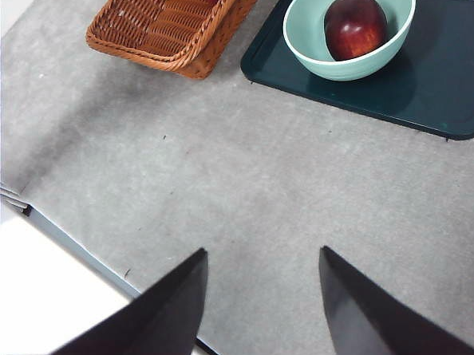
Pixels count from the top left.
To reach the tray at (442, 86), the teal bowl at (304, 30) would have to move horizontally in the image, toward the right.
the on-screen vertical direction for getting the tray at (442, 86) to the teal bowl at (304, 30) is up
